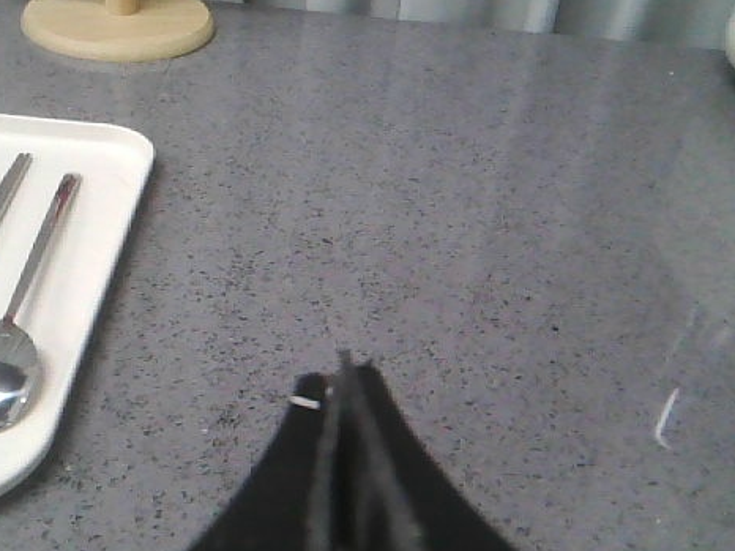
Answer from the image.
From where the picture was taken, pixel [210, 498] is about 290 mm away.
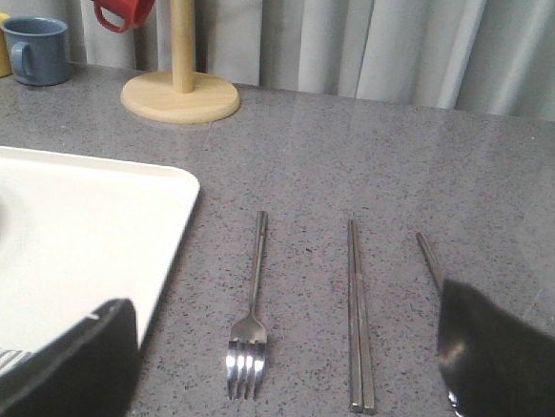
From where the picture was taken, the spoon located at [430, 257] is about 398 mm away.
